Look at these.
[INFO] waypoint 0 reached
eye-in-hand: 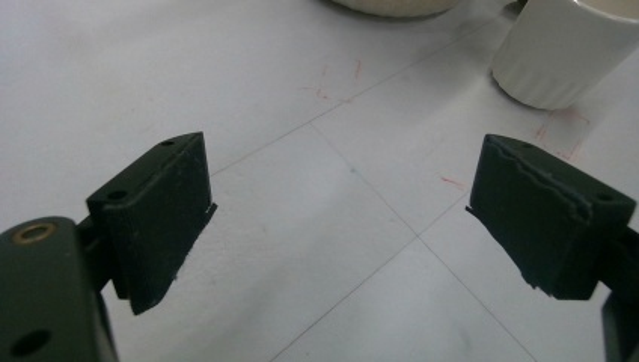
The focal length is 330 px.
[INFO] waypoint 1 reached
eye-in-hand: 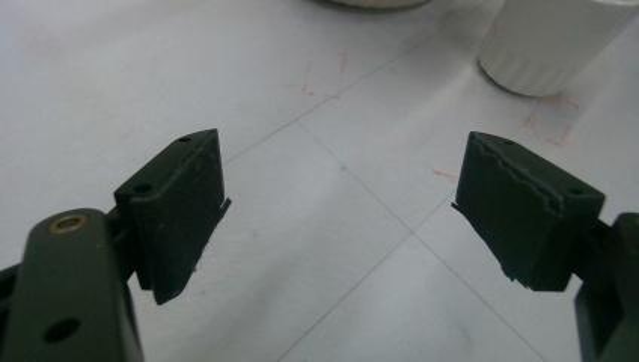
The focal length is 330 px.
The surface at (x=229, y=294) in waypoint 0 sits 14.8 centimeters from the camera.
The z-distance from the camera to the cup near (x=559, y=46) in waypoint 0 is 18.2 centimeters.
